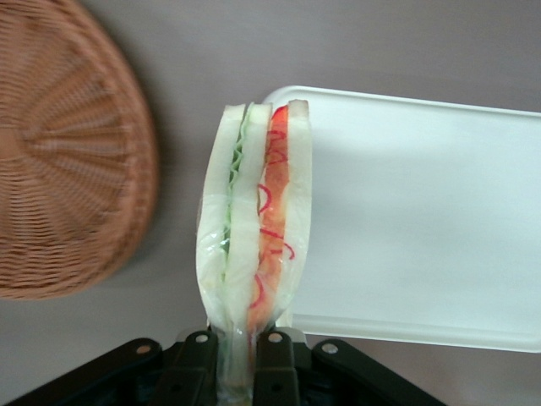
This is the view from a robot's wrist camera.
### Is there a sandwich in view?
Yes

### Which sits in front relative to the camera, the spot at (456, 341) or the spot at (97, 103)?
The spot at (97, 103)

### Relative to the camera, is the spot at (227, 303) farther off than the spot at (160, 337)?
No

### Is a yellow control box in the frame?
No

